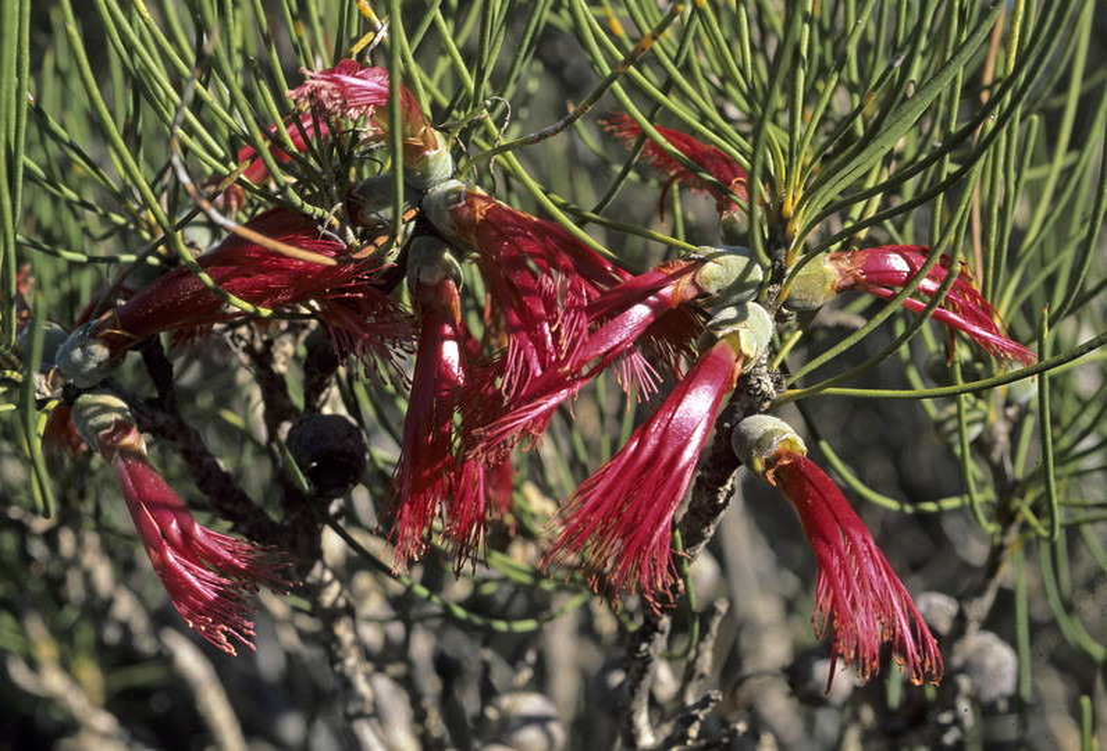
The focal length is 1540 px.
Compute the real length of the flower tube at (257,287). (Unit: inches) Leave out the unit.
1.4
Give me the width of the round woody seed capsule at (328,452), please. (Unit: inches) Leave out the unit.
0.4
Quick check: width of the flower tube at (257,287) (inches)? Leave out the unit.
0.4
